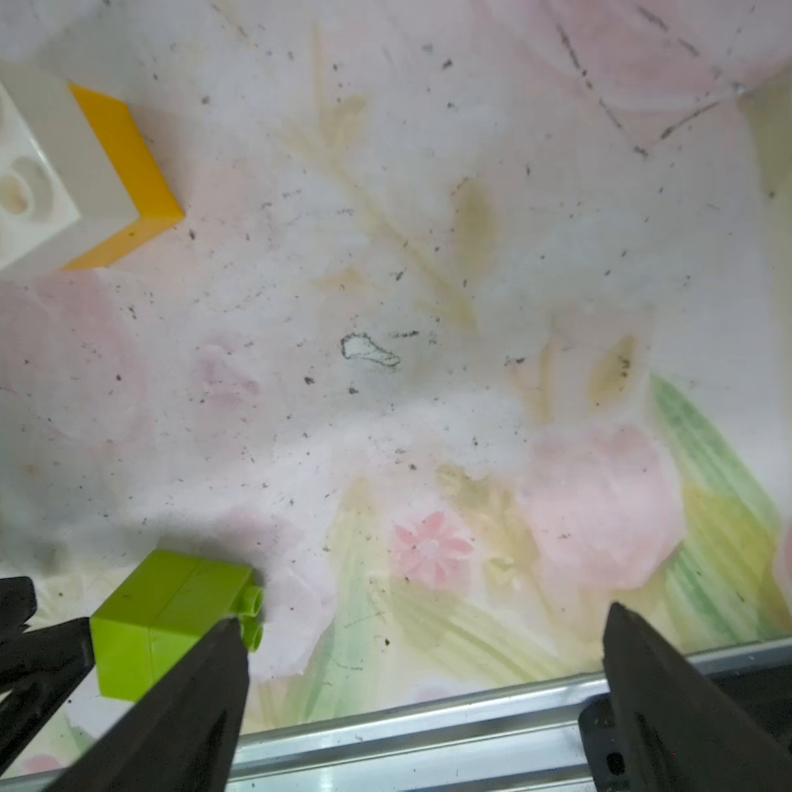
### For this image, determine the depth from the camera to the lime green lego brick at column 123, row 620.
The lime green lego brick at column 123, row 620 sits about 5.6 in away.

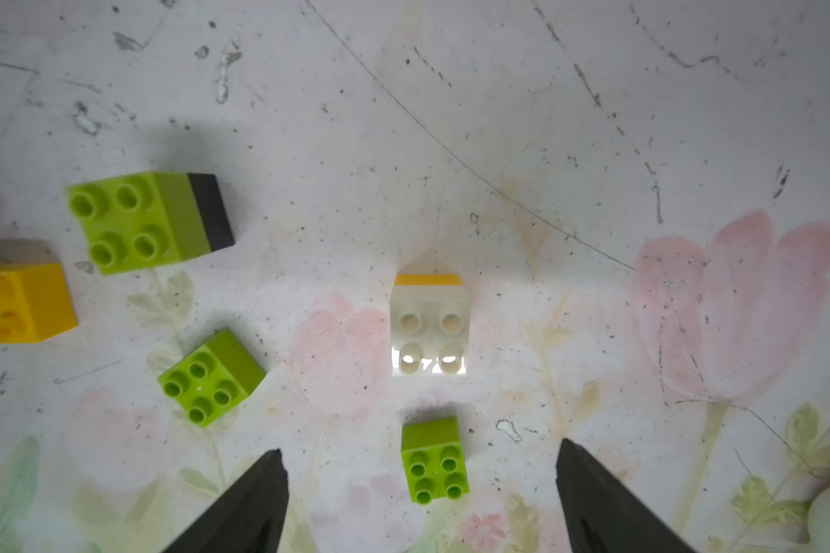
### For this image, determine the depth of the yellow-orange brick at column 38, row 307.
The yellow-orange brick at column 38, row 307 sits about 6.0 in away.

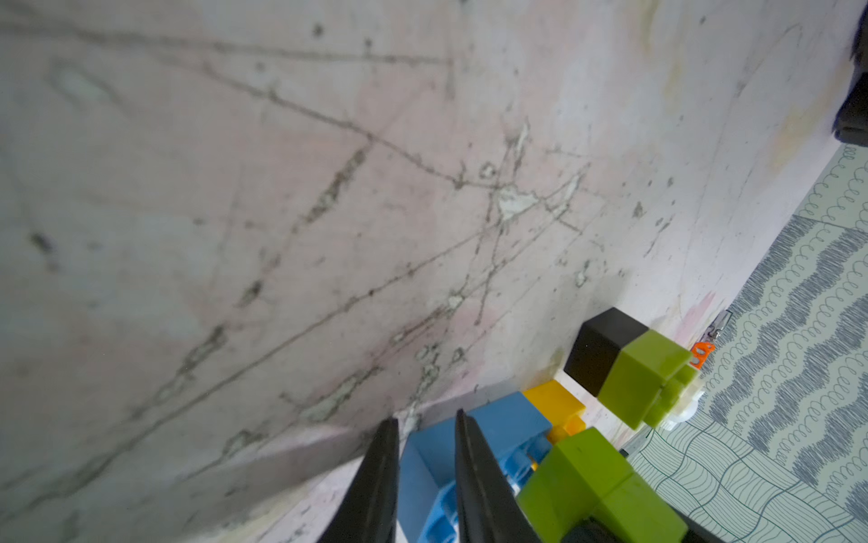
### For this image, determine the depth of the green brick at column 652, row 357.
The green brick at column 652, row 357 sits about 5.3 in away.

